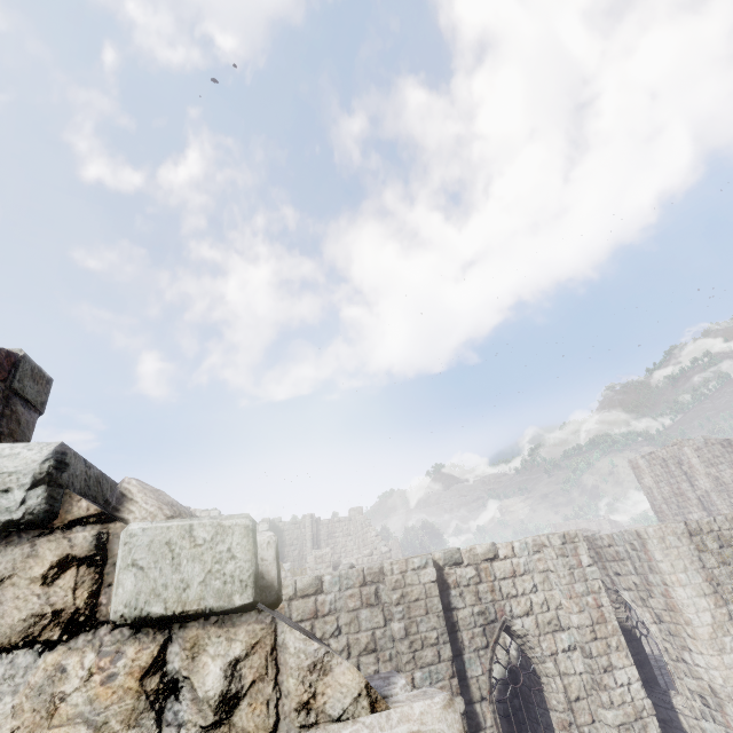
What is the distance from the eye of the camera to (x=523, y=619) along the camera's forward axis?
10016mm

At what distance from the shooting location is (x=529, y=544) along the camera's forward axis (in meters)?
11.1

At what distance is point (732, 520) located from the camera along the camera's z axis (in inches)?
490

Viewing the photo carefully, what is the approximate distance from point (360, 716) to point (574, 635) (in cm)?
1189

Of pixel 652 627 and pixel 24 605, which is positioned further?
pixel 652 627

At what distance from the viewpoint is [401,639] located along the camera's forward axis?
8.91m

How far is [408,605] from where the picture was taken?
9312 millimetres

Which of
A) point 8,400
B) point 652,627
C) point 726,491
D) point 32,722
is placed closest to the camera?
point 32,722

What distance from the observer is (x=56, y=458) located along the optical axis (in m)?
1.62

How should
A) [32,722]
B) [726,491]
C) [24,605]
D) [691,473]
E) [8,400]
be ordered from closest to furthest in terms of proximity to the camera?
1. [32,722]
2. [24,605]
3. [8,400]
4. [726,491]
5. [691,473]

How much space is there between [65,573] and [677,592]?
604 inches

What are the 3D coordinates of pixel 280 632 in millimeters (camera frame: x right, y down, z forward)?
(-356, 1096, 1509)

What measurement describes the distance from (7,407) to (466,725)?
1092cm

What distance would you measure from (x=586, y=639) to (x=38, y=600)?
41.6 feet

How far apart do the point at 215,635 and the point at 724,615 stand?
51.3ft

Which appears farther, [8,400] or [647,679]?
[647,679]

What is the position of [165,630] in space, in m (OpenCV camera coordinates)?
(-0.79, 1.04, 1.44)

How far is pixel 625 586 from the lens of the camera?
13.2m

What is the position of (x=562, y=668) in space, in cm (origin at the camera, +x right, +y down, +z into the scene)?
(515, 791, 961)

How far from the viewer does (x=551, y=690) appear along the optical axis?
9.47 meters

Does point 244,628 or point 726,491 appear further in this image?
point 726,491

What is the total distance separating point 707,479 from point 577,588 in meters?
27.8

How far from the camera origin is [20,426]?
247 centimetres
